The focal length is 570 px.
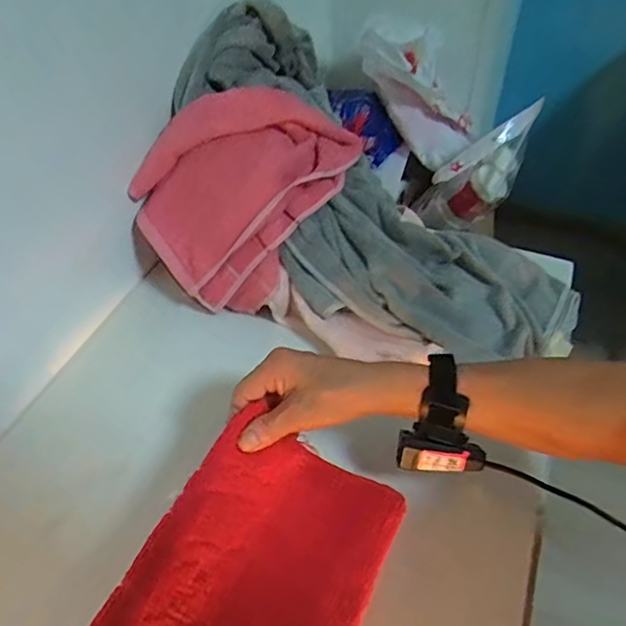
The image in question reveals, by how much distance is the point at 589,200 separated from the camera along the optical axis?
1.11m

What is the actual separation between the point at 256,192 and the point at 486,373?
13.45 inches

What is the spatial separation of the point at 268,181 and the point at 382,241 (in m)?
0.14

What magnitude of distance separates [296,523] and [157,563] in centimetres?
10.8

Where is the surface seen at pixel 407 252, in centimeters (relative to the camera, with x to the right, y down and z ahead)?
(10.4, -6.7, 62.6)

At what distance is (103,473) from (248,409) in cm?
17.6

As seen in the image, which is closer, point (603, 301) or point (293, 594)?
point (293, 594)

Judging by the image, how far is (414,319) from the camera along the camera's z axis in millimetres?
590

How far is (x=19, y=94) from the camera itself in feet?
2.55

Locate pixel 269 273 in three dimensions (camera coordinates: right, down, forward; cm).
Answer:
(-4.8, -4.3, 61.7)

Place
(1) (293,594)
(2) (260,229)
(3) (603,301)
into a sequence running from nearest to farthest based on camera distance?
(1) (293,594) < (2) (260,229) < (3) (603,301)

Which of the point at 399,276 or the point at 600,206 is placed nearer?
the point at 399,276

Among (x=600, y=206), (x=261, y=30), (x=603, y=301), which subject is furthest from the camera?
(x=603, y=301)

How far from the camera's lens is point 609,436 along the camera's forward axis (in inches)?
15.40

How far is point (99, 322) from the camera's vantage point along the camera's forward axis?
2.087 ft

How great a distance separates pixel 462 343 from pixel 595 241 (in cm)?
76.3

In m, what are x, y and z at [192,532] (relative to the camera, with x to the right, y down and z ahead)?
(-0.090, 0.165, 0.426)

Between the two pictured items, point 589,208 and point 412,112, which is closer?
point 412,112

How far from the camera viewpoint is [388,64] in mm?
885

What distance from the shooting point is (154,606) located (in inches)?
15.61

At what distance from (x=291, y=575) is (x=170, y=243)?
0.38 meters

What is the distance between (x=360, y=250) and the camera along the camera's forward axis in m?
0.62

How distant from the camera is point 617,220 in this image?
44.73 inches
